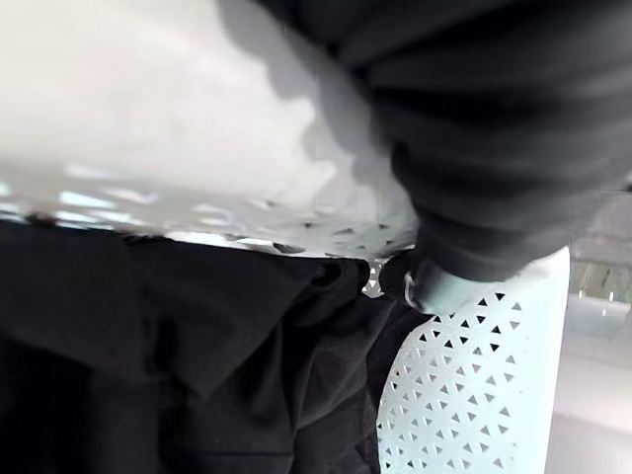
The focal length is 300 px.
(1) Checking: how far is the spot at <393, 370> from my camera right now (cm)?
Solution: Roughly 17.5 cm from the viewpoint.
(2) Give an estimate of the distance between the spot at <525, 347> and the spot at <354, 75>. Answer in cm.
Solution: 14.3 cm or so.
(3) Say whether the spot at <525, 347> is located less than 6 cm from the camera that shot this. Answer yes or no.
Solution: no
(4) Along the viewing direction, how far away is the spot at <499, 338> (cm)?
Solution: That's 14.4 cm.
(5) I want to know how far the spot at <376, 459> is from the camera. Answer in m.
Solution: Its depth is about 0.175 m.
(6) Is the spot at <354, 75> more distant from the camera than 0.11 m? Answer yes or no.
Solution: no
